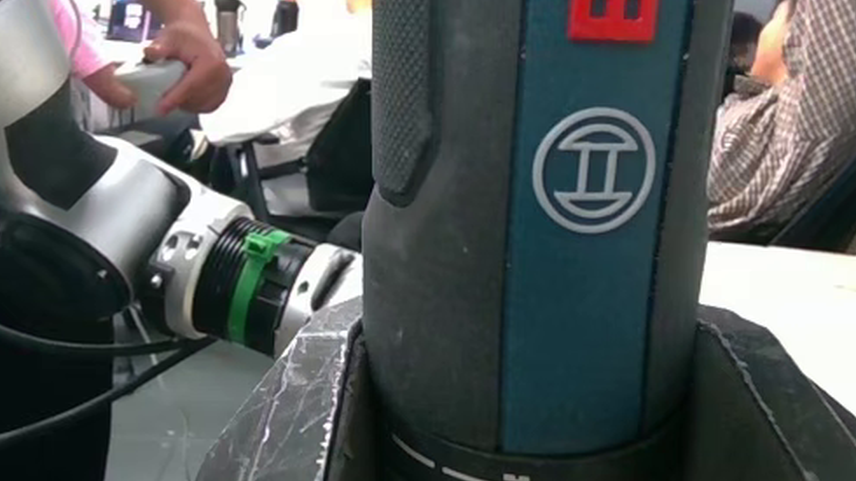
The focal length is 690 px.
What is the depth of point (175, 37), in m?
0.661
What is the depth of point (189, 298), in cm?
29.0
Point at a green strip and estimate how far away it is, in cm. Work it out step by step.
Pixel: (262, 243)
Edges: (227, 329), (271, 231)
Size in the image = √((271 − 227)² + (329 − 231)²) = 107 px
True size ≈ 4.5 cm
Depth = focal length × true size / size in the image = 690 × 4.5 / 107 = 29.0 cm
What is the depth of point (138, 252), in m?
0.282
